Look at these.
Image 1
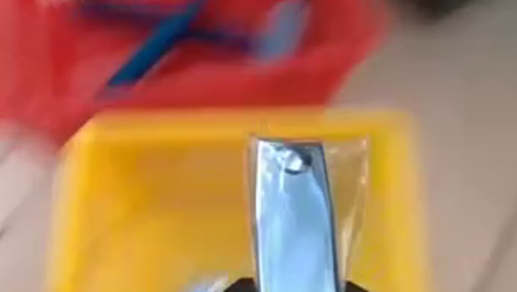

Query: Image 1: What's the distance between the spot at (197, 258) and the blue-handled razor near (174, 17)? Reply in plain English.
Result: The spot at (197, 258) and the blue-handled razor near (174, 17) are 4.4 inches apart.
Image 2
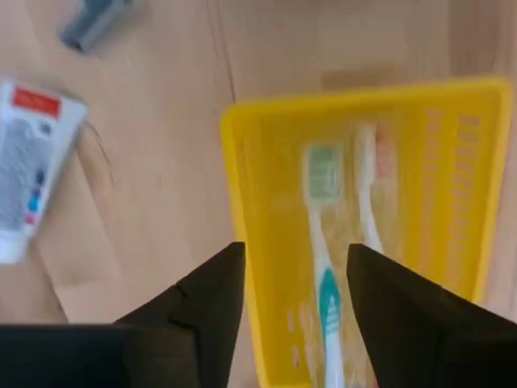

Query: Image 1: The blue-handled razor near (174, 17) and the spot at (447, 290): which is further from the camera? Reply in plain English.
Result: Seen from the camera, of the blue-handled razor near (174, 17) and the spot at (447, 290) the further one is the blue-handled razor near (174, 17).
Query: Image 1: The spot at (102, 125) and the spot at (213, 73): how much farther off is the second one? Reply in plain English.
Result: The depth of the spot at (213, 73) exceeds that of the spot at (102, 125) by 2.9 inches.
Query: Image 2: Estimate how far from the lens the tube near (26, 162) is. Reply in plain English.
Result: The distance from the camera to the tube near (26, 162) is 7.1 inches.
